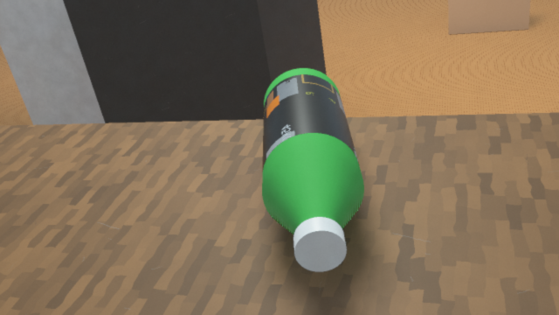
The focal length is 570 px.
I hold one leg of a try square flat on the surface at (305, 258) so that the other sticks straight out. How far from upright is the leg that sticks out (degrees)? 90
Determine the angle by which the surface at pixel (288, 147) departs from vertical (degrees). 70
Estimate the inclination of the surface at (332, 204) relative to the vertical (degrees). 41
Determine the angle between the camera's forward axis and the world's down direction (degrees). 61
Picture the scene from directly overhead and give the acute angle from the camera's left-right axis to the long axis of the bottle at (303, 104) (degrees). 89
